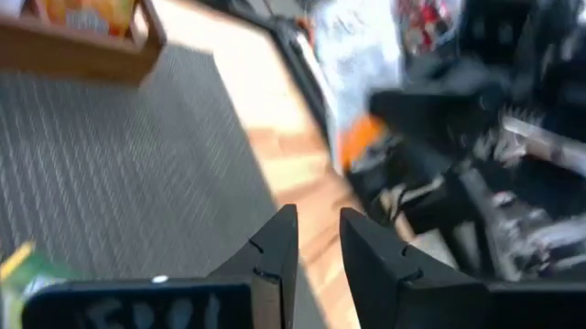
The planar move that aligns the end effector with the wooden tray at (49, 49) is 185 mm to the left and 63 mm up.
The wooden tray lies ahead of the gripper tips, along the gripper axis, by 127 mm.
